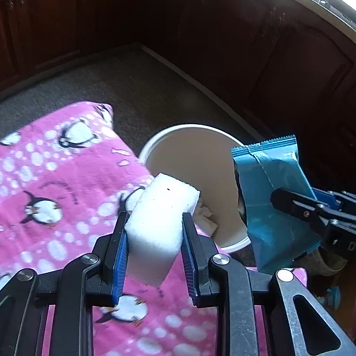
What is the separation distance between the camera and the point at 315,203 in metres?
0.143

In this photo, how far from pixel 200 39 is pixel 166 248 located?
118.8 centimetres

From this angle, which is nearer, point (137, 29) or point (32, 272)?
point (32, 272)

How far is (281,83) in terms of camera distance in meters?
0.833

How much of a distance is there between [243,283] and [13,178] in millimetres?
277

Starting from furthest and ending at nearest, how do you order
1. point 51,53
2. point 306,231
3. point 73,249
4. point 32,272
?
1. point 51,53
2. point 73,249
3. point 306,231
4. point 32,272

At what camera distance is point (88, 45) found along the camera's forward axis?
104.2 cm

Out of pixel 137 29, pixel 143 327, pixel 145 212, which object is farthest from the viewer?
pixel 137 29

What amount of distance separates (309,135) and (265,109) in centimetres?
26.3

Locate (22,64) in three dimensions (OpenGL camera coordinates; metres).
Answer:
(-0.804, 0.602, -0.798)

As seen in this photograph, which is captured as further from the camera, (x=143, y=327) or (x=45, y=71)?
(x=45, y=71)

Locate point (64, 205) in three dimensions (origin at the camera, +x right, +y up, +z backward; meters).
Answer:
(-0.128, -0.033, -0.221)

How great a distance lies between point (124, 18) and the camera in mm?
1053

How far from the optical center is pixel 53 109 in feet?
3.051

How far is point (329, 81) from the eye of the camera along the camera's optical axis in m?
0.650

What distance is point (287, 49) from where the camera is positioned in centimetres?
70.9

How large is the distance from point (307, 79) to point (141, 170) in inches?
33.65

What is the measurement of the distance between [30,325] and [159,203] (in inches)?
3.48

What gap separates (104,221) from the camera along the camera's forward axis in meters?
0.225

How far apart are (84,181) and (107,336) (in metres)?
0.181

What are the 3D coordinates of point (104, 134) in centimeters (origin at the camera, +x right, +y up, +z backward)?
(-10.1, 6.0, -28.4)

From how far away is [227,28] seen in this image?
0.841m

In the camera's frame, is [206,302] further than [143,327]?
No
